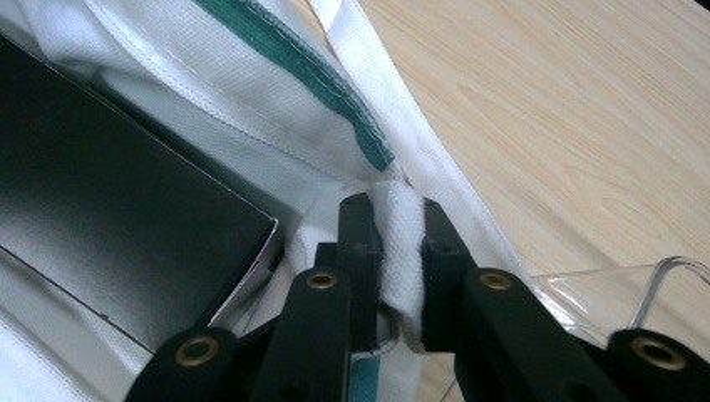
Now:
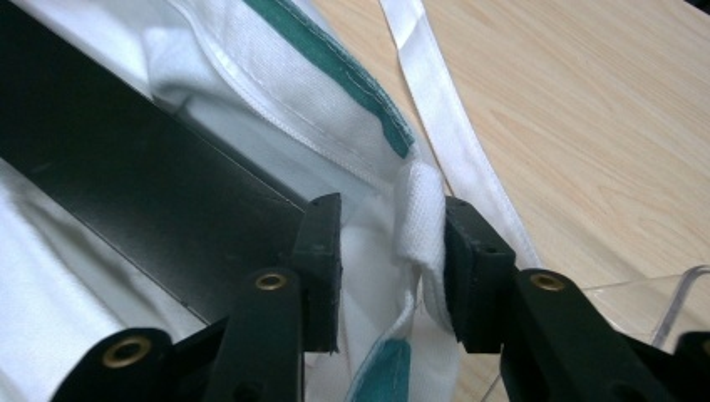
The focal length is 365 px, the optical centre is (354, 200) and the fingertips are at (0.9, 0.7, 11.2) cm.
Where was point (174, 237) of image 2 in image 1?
[90, 236]
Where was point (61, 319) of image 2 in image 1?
out of view
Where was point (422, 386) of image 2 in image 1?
[388, 388]
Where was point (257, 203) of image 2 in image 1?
[191, 193]
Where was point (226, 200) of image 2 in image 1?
[154, 190]
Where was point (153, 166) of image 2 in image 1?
[59, 151]
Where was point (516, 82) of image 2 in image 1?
[484, 54]
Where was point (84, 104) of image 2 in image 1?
out of view
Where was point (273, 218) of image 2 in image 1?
[212, 210]
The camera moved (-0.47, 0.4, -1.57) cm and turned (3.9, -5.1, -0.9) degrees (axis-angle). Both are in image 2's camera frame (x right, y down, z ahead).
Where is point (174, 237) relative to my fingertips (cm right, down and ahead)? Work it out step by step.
In image 1: (90, 236)
Lens distortion: small
Corrected for the turn = (90, 236) rotated by (-3.9, 5.1, 0.9) degrees = (134, 255)
Shift in x = 134 - 174 = -40 px
Pixels from centre = 134 - 354 = -220 px
Depth = (focal length * move right - pixels from centre * move ahead) / shift = (365 * (-0.47) - (-220) * (-1.57)) / (-40) = (-171.55 - 345.4) / (-40) = -516.95 / (-40) = 12.9 cm
Right of the camera = (x - centre x) * depth / focal length = (174 - 354) * 12.9 / 365 = -6.4 cm
Down from the camera = (y - centre y) * depth / focal length = (237 - 200) * 12.9 / 365 = 1.3 cm
From the fingertips = (right, down, depth) - fingertips = (-6.4, 1.3, 12.9) - (0.9, 0.7, 11.2) = (-7.3, 0.6, 1.7) cm
Between the fingers? no
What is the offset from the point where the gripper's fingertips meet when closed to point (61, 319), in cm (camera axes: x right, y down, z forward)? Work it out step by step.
In image 1: out of view, so can't triangulate
Depth ~ 14.3 cm
Right of the camera = (x - centre x) * depth / focal length = (61 - 354) * 14.3 / 365 = -11.5 cm
Down from the camera = (y - centre y) * depth / focal length = (319 - 200) * 14.3 / 365 = 4.7 cm
From the fingertips = (right, down, depth) - fingertips = (-11.5, 4.7, 14.3) - (0.9, 0.7, 11.2) = (-12.4, 4.0, 3.1) cm
Between the fingers? no
